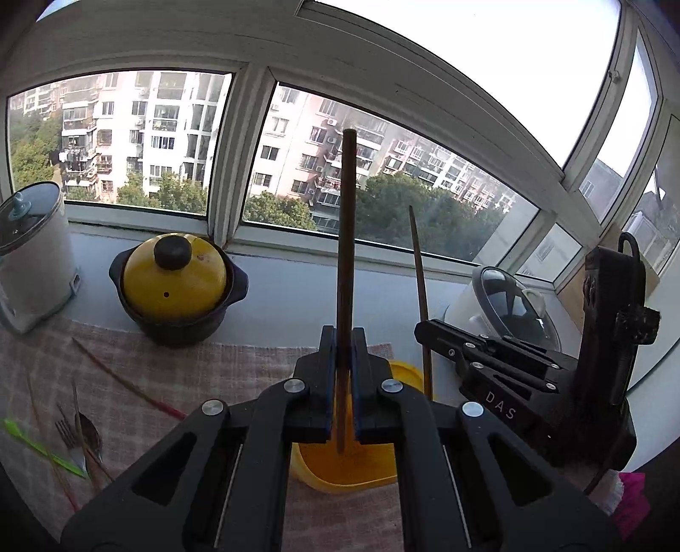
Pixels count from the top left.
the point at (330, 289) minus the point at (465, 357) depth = 14.3 inches
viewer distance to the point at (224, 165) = 14.5 inches
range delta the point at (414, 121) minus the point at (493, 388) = 11.1 inches
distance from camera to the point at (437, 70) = 13.2 inches
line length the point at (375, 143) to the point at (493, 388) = 17.7 inches
